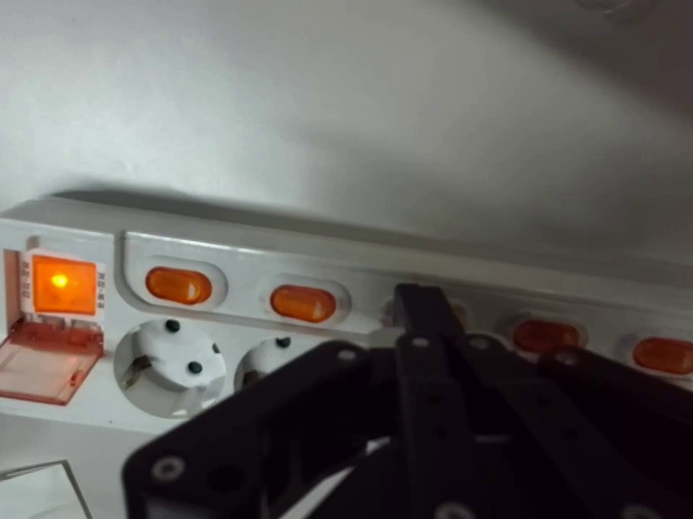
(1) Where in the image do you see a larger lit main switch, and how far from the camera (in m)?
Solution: (65, 285), 0.177 meters
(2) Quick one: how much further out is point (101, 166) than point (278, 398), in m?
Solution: 0.095
